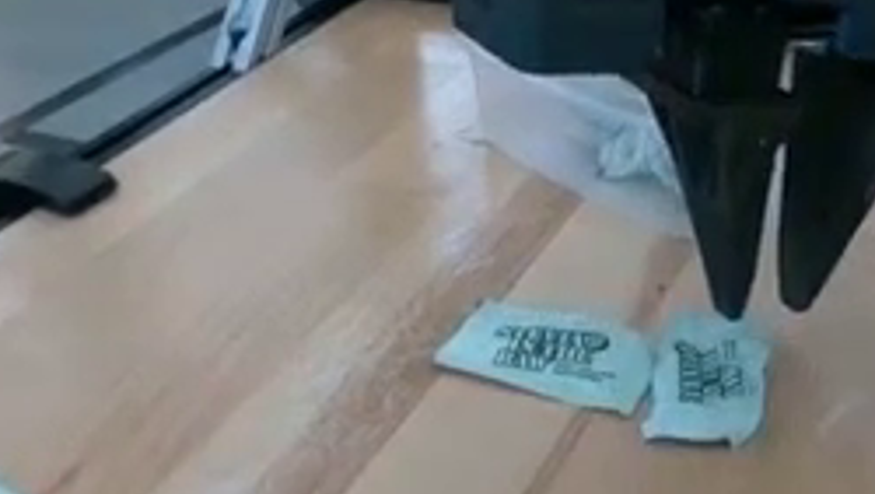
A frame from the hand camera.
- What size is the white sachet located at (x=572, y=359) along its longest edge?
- About 6.0 cm.
